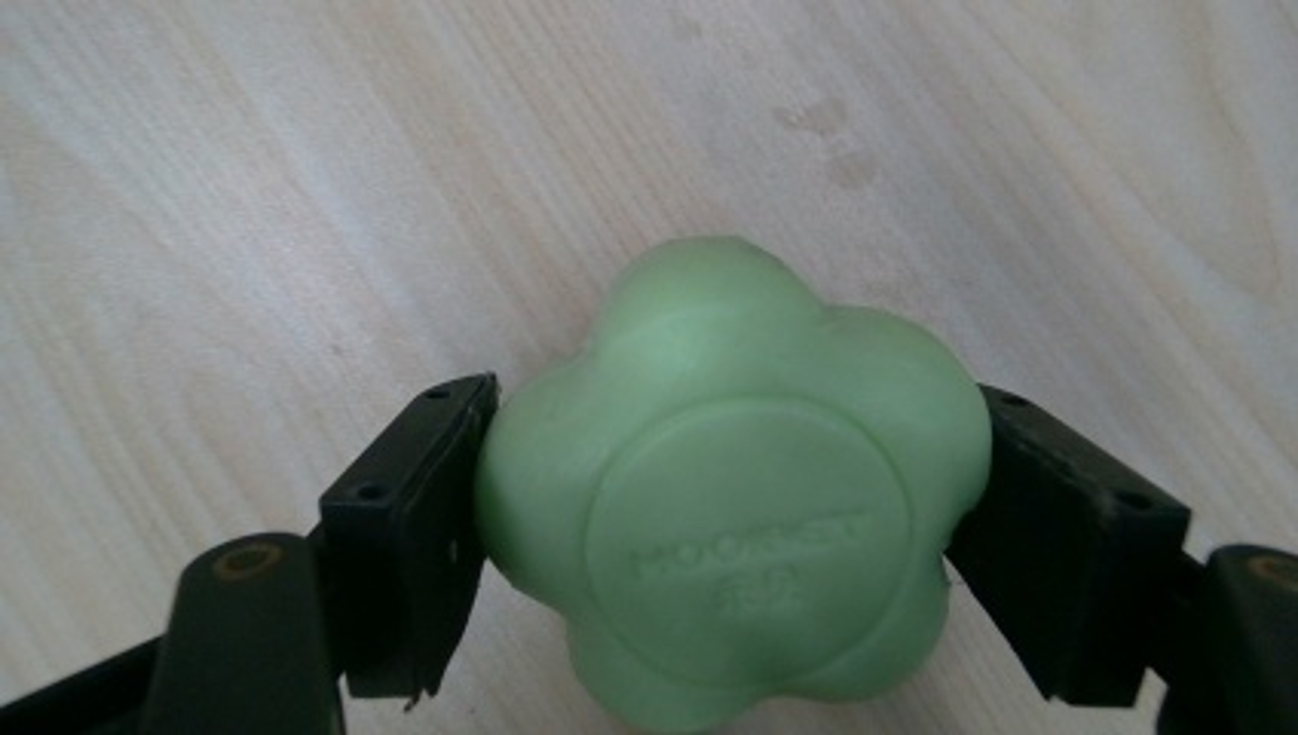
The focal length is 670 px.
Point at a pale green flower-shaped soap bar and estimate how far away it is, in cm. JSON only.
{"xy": [733, 473], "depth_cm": 6.7}
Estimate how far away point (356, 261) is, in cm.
11.5
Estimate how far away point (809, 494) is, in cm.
6.7
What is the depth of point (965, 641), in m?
0.12
